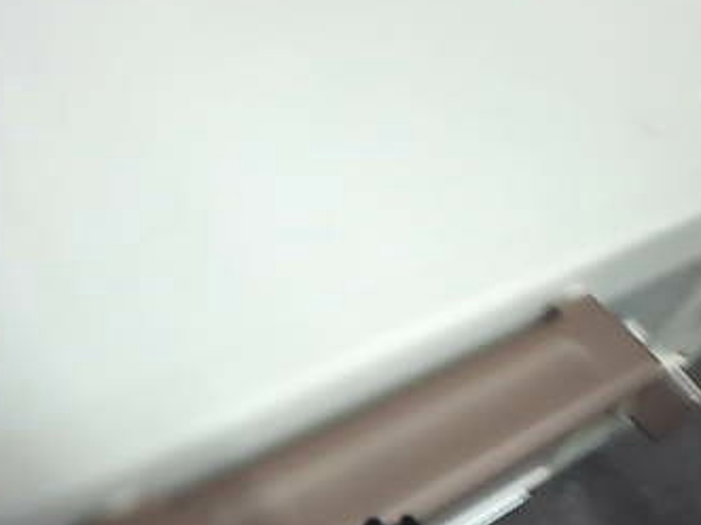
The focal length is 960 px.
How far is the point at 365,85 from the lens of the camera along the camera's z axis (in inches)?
9.50

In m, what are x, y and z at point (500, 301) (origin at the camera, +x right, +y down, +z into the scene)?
(0.033, 0.009, 0.207)

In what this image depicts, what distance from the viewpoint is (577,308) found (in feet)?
0.746

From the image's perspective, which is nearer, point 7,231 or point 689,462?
point 7,231

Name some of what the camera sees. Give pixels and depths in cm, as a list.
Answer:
- door handle (356,492): 17.7 cm

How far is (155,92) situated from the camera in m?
0.218

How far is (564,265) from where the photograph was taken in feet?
0.717

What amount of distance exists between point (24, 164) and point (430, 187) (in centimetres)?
8.7

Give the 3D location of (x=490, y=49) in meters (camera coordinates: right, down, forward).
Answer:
(0.039, -0.059, 0.268)

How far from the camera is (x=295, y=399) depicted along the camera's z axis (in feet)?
0.585

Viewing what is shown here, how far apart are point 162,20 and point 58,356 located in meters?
0.102

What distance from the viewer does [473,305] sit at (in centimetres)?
20.3

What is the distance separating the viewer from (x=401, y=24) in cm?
26.4

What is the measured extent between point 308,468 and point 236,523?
18 millimetres

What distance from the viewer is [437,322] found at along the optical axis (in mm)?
197

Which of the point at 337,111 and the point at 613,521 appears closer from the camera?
the point at 337,111

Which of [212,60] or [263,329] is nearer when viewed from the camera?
[263,329]

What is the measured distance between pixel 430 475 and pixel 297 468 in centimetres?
2.6
